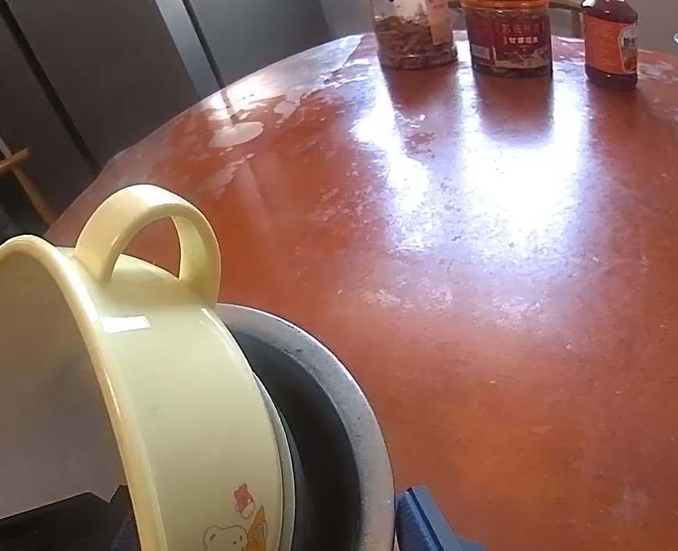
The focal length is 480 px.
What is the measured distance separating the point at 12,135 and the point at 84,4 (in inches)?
27.01

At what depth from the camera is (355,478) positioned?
11.1cm

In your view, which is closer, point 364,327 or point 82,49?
point 364,327

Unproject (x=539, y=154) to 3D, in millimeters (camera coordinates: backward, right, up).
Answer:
(-349, 157, 99)

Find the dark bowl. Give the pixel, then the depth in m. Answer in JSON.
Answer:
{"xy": [342, 460], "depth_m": 0.115}

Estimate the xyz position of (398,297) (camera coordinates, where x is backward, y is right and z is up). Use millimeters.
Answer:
(-262, 33, -12)

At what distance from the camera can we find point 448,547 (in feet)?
0.269

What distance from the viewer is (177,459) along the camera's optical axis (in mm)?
67

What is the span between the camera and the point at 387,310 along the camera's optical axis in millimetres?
257

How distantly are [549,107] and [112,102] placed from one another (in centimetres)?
97.1

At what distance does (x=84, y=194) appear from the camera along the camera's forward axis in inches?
19.31

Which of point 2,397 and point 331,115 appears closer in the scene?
point 2,397

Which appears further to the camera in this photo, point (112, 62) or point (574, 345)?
point (112, 62)

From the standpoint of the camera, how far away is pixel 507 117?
404 mm

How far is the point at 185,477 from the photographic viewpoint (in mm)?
68

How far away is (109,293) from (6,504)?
102mm

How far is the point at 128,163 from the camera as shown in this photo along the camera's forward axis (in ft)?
1.702

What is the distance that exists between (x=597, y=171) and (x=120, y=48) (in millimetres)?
949
